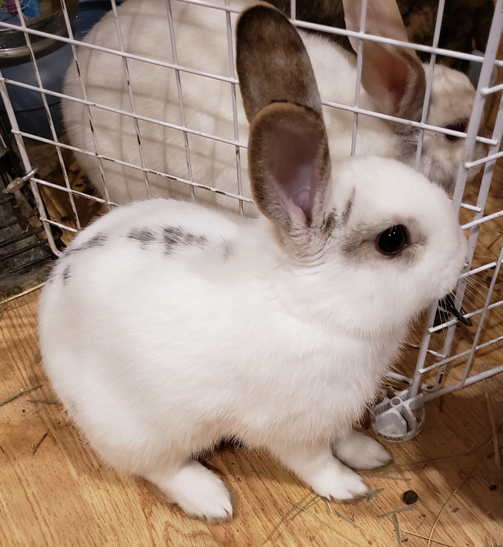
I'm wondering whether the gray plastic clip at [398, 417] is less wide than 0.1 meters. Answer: yes
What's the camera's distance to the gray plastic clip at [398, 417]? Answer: 0.63 meters
